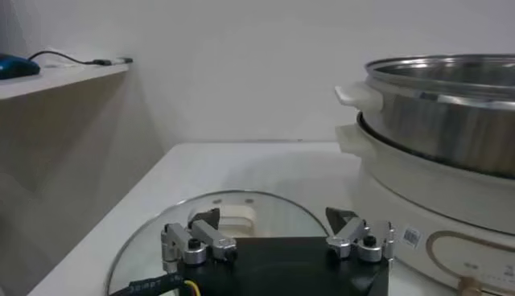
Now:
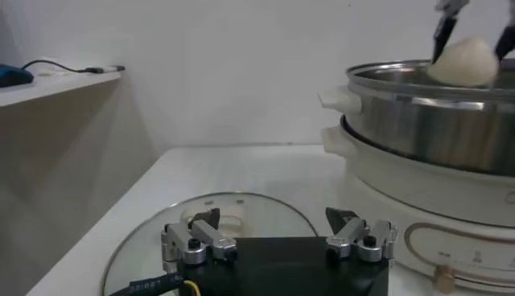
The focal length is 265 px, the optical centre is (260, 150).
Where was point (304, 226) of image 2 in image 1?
[315, 227]
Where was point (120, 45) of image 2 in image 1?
[127, 37]
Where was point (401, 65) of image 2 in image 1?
[424, 60]
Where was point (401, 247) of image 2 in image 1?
[421, 256]
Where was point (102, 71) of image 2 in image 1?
[110, 63]
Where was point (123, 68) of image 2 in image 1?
[131, 61]
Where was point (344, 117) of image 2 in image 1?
[361, 114]
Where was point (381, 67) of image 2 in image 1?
[402, 62]
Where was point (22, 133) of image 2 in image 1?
[31, 125]
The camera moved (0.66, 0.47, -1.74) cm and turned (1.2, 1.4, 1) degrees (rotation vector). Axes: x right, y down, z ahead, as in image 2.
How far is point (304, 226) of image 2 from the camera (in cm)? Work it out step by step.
In image 1: (315, 227)
Lens distortion: small
Without the rotation = (315, 227) rotated by (-1.2, -1.4, -1) degrees = (310, 232)
Parallax in x = 310 - 304 = 6 px, too small to triangulate
Depth ≈ 39.4 cm
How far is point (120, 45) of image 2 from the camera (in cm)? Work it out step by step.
In image 1: (127, 37)
Lens distortion: small
Without the rotation = (127, 37) rotated by (-1.2, -1.4, -1) degrees = (118, 45)
Parallax in x = 118 - 120 = -2 px, too small to triangulate
Depth ≈ 63.2 cm
